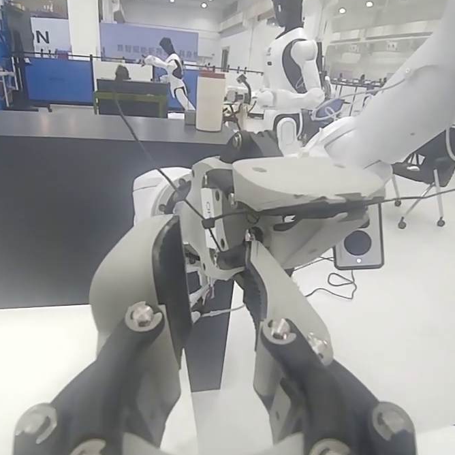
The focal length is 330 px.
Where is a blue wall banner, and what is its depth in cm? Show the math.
Pixel: (127, 41)
Edge pixels: (101, 39), (197, 50)
Span in pixels = √((197 − 101)² + (50 − 39)²) = 97 px
Real span ≈ 183.8 cm
Depth = focal length × real span ÷ span in pixels = 330 × 183.8 ÷ 97 = 625.3 cm
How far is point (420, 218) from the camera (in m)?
3.074
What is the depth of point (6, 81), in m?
5.509
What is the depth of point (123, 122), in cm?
92.5
